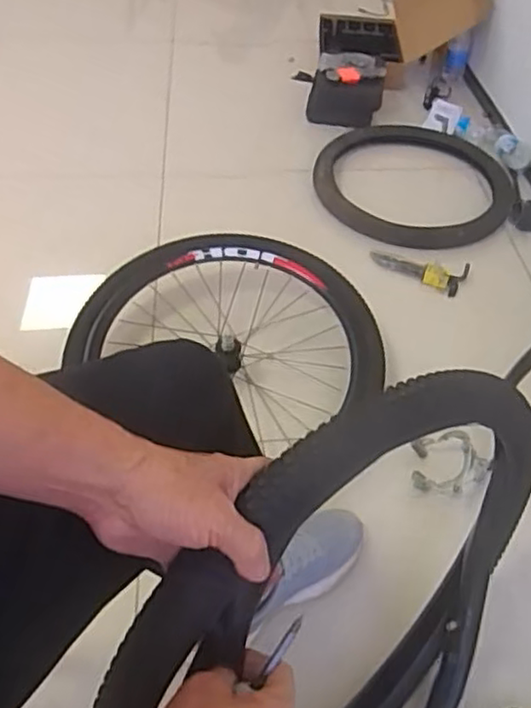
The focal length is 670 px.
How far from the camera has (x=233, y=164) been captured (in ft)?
6.128

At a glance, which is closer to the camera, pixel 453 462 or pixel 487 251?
pixel 453 462

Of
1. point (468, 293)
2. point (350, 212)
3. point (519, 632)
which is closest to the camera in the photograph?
point (519, 632)

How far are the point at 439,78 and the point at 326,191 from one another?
69.2 cm

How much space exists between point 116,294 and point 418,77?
124.5 centimetres

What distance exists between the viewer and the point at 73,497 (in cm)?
44.0

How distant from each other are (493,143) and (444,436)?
913mm

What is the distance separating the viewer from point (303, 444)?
0.505m

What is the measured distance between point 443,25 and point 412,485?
143.9 cm

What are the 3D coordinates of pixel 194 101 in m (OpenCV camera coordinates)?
(-0.229, -0.847, 2.192)

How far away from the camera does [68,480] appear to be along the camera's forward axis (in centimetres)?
42.7

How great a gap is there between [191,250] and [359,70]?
31.40 inches

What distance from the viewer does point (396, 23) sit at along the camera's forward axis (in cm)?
199.6

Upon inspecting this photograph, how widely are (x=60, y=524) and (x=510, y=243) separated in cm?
114.8

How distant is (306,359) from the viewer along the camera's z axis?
1151mm

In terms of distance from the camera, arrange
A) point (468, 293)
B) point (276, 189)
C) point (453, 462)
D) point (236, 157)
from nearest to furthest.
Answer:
point (453, 462) < point (468, 293) < point (276, 189) < point (236, 157)

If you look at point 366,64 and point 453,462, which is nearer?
point 453,462

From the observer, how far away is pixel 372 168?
1.595m

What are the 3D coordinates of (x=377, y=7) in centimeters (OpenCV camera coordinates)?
(41.2, -127.9, 231.9)

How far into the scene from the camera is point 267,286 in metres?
1.306

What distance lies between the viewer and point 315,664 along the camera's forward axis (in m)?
0.952

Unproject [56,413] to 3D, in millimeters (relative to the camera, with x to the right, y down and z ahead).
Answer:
(-122, 32, 418)
